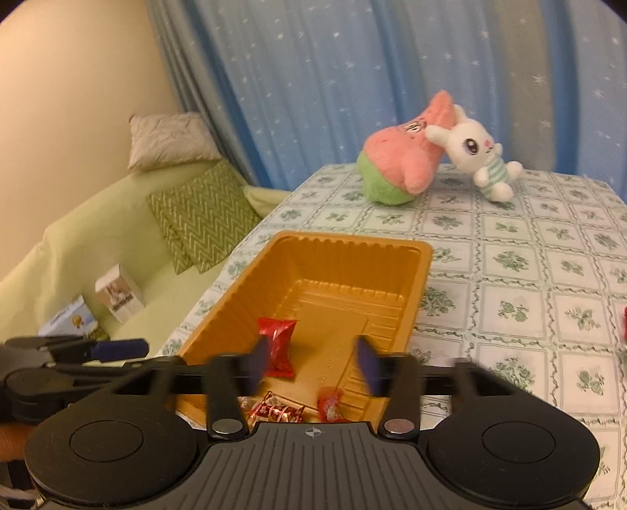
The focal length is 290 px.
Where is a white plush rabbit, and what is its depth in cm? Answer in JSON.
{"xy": [471, 149], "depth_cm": 40.9}
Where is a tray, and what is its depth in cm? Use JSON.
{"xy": [345, 287], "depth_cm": 38.8}
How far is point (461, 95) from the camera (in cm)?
59.9
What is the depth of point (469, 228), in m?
0.41
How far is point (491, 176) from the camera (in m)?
0.42
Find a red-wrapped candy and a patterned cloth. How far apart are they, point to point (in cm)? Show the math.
Red-wrapped candy: at (277, 330), depth ≈ 30.4 cm
Patterned cloth: at (525, 293), depth ≈ 29.1 cm
Gap in the image plane ≈ 30.1 cm
Depth gap = 30.4 - 29.1 = 1.3 cm
Total distance = √(gap in the image plane² + depth gap²) = √(30.1² + 1.3²) = 30.1 cm
